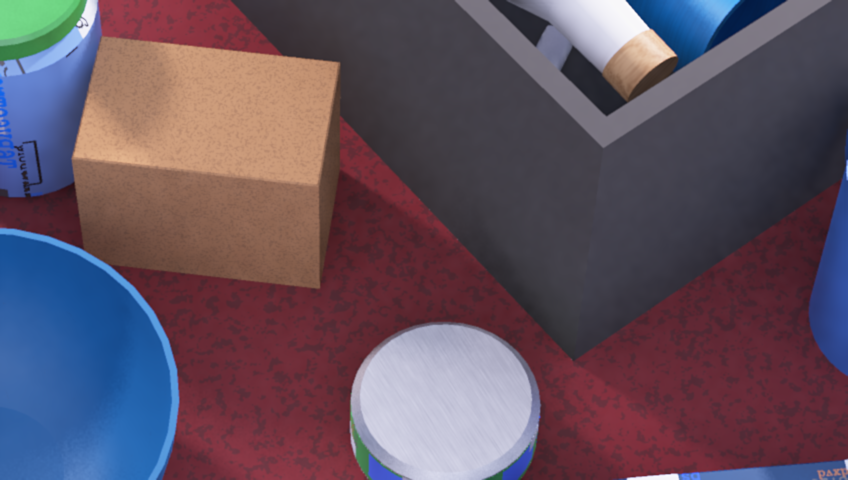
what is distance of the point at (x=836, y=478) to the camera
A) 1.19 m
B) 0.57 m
A) 1.19 m
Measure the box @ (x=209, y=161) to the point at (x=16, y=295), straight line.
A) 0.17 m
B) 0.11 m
B) 0.11 m
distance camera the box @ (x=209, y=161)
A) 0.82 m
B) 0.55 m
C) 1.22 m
C) 1.22 m
